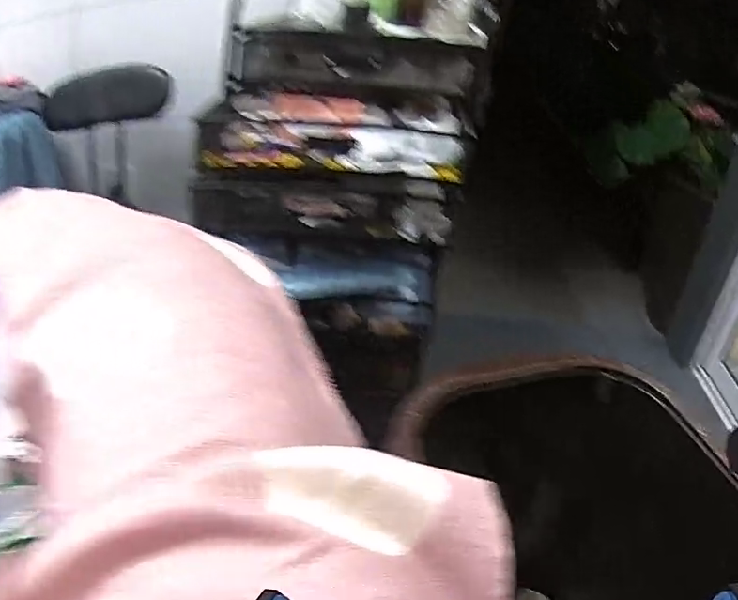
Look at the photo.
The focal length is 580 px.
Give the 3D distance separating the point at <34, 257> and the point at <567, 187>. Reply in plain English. ~312.6 centimeters
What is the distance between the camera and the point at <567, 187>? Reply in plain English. The point at <567, 187> sits about 310.6 centimeters away.
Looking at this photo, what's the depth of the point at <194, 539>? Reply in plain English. Roughly 16.7 centimeters from the viewpoint.
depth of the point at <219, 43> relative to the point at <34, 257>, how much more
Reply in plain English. Just about 84.9 centimeters.
